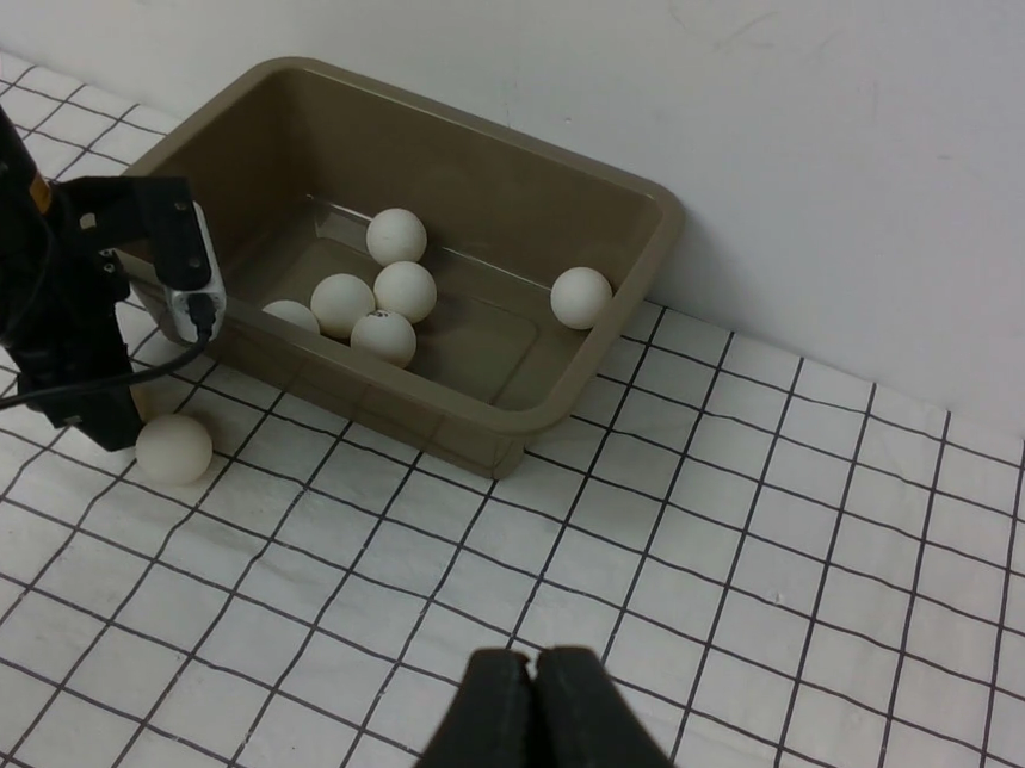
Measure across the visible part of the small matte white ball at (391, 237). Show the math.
True span ≈ 3.9 cm
Endpoints: (366, 237), (426, 237)
Span in the image = 426 - 366 = 60 px
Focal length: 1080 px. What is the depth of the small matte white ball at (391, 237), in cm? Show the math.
Distance = focal length × true span / span in the image = 1080 × 3.9 / 60 = 70.2 cm
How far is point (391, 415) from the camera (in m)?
0.614
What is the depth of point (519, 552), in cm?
60.0
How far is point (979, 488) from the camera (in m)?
0.652
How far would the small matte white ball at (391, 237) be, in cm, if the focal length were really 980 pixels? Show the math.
Distance = focal length × true span / span in the image = 980 × 3.9 / 60 = 63.7 cm
